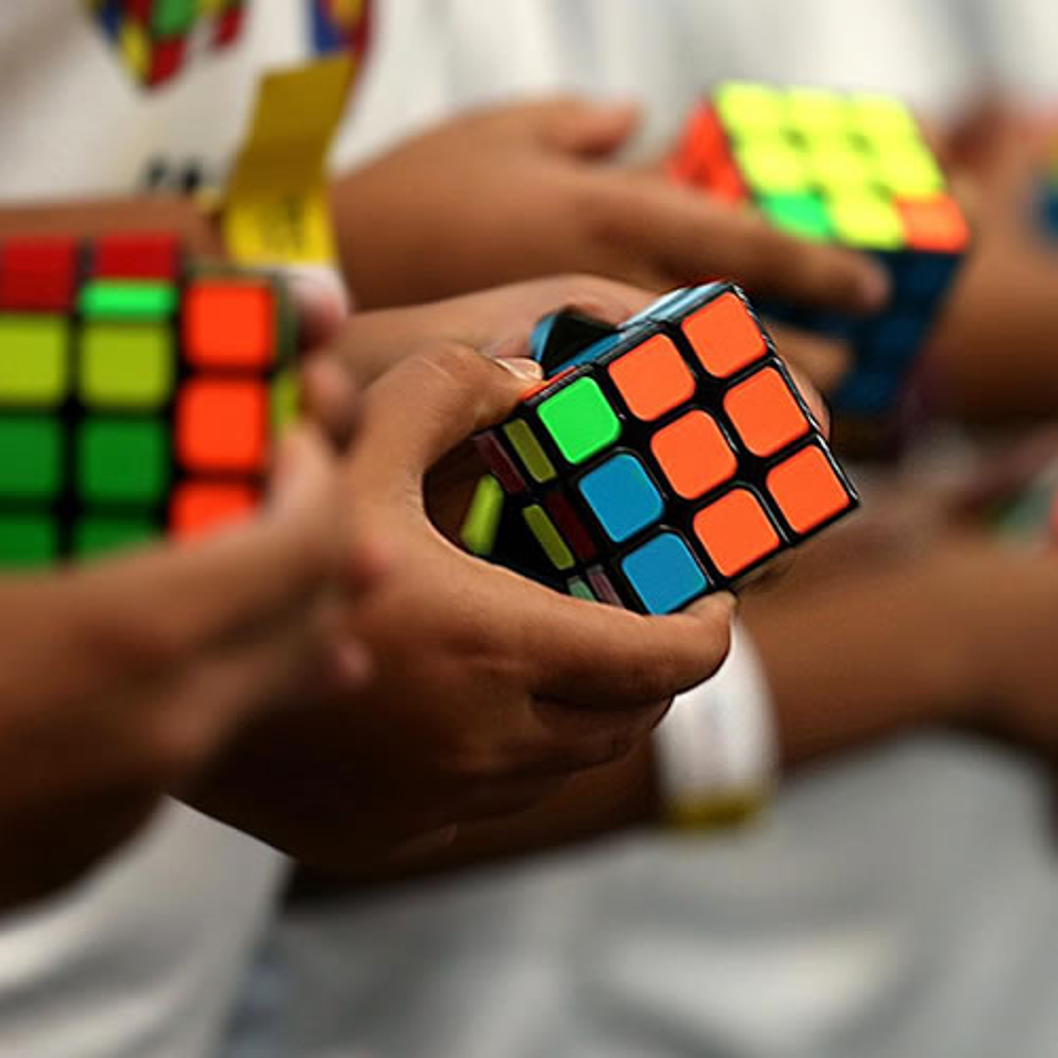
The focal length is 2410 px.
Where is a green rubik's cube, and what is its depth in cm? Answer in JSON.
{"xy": [654, 458], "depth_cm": 53.0}
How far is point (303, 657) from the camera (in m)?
0.467
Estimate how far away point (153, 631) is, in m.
0.451
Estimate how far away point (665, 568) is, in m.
0.532
